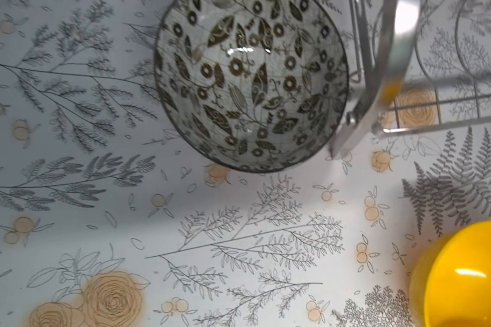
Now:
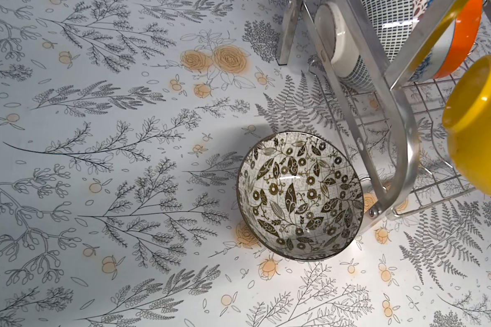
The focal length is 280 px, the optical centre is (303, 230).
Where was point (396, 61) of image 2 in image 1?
out of view
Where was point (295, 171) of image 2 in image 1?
[269, 44]
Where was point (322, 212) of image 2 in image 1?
[299, 112]
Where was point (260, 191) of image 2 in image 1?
[215, 66]
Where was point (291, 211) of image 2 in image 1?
[258, 103]
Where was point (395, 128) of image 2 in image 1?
out of view
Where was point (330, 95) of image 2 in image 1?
out of view
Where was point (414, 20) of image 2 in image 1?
out of view
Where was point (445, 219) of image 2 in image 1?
[481, 156]
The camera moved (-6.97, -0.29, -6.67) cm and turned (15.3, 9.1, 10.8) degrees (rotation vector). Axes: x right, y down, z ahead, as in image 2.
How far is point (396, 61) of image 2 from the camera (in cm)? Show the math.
Same point in image 1: out of view, so can't triangulate
Depth ≈ 18.5 cm
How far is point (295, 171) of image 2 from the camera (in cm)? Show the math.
Same point in image 1: (269, 44)
Lens distortion: small, but non-square pixels can throw off triangulation
Depth ≈ 29.5 cm
